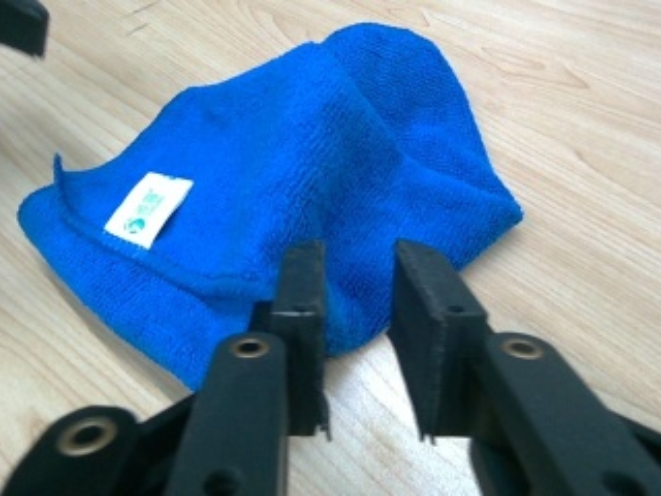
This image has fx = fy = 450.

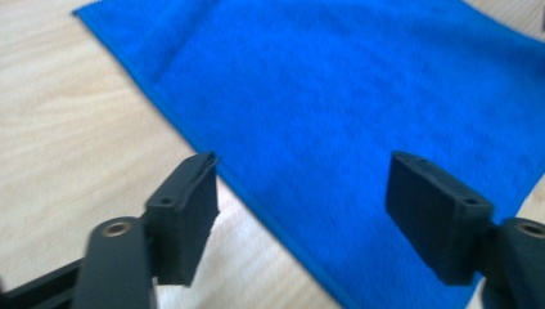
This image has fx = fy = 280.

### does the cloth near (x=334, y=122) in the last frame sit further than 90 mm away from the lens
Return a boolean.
True

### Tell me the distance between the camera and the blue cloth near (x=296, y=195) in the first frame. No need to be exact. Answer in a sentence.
The distance from the camera to the blue cloth near (x=296, y=195) in the first frame is 141 mm.

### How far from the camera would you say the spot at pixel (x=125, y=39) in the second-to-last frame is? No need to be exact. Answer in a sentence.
The distance from the camera to the spot at pixel (x=125, y=39) in the second-to-last frame comes out to 282 mm.

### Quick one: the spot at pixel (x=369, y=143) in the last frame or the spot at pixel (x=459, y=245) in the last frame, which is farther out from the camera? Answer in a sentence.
Of the spot at pixel (x=459, y=245) in the last frame and the spot at pixel (x=369, y=143) in the last frame, the camera is farther from the spot at pixel (x=369, y=143) in the last frame.

